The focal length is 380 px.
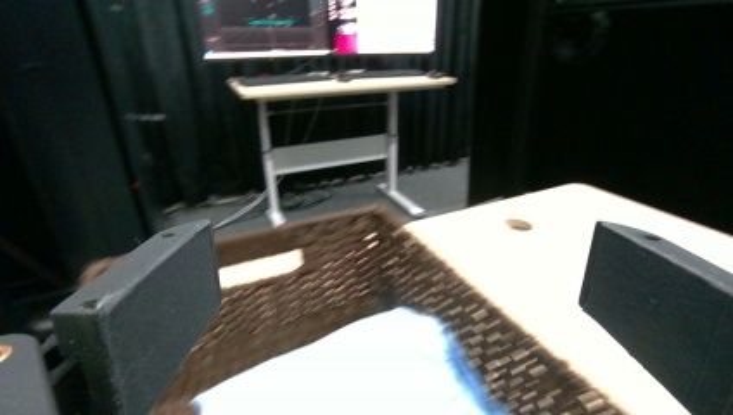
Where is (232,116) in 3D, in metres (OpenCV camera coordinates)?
(-0.781, -0.530, 2.181)

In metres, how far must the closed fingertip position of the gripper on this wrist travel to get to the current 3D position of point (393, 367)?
0.187

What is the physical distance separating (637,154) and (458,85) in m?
1.744

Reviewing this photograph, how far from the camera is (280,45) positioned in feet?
6.065

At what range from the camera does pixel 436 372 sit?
263 mm

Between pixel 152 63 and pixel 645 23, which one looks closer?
pixel 645 23

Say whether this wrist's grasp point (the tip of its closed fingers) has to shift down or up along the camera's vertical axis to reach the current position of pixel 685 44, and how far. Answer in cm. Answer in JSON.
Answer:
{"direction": "up", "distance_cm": 47.4}

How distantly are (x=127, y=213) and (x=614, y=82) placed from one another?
1797 mm

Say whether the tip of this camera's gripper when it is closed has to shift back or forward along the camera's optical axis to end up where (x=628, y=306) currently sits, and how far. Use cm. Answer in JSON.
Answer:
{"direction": "back", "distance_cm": 3.4}

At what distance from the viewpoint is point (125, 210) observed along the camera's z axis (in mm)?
1359

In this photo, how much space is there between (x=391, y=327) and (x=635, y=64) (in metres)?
1.374

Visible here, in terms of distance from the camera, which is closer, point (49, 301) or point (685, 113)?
point (685, 113)

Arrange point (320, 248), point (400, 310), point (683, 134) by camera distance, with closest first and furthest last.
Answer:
point (400, 310)
point (320, 248)
point (683, 134)

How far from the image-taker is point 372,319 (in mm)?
307

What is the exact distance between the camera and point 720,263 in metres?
0.499

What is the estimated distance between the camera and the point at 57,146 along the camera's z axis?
1192 millimetres

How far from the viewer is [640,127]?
1.156m

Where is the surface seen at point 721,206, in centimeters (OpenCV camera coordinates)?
(84.2, -0.2, 88.4)

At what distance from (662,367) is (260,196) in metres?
2.361

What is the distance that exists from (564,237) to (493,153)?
125.1cm

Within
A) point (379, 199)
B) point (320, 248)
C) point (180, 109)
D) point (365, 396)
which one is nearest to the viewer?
point (365, 396)

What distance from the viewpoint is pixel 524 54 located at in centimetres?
162.9

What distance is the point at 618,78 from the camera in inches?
50.34

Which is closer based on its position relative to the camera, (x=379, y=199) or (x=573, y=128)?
(x=573, y=128)

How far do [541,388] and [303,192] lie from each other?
7.749 ft

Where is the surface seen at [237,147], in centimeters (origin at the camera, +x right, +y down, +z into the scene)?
(-77.9, -36.2, 226.7)

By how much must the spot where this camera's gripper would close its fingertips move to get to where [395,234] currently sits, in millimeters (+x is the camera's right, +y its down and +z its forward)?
(18, 18, 249)
